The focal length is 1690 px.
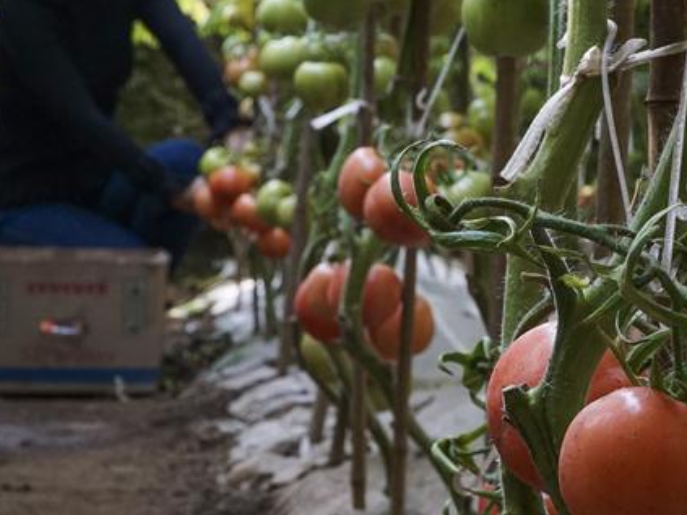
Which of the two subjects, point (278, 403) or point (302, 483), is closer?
point (302, 483)

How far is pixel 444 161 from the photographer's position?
97.0 inches

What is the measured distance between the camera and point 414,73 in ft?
9.29

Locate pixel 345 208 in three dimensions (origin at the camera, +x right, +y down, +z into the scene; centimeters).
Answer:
(0, -7, 258)

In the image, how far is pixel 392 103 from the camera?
2.76 m

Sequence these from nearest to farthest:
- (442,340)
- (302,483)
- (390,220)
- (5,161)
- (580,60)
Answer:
(580,60), (390,220), (302,483), (442,340), (5,161)

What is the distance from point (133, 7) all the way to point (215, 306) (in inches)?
114

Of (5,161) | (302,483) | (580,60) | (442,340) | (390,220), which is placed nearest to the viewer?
(580,60)

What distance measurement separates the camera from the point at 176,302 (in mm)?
10084

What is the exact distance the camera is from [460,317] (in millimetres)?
5427

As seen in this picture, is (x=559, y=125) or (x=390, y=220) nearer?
(x=559, y=125)

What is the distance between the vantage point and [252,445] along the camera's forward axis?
4.75 metres

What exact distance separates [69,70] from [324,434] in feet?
6.51

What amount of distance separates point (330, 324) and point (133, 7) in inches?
133

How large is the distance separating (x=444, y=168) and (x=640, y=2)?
1.48 feet

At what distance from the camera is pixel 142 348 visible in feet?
20.8

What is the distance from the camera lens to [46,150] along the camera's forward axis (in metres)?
6.19

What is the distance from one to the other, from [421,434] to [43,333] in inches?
133

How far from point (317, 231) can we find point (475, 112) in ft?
3.09

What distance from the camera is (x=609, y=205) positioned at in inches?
60.2

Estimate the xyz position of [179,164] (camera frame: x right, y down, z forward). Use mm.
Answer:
(-609, -345, 6381)

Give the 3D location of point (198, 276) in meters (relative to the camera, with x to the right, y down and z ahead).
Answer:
(-0.93, 0.13, 11.05)

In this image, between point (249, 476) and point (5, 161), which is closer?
point (249, 476)
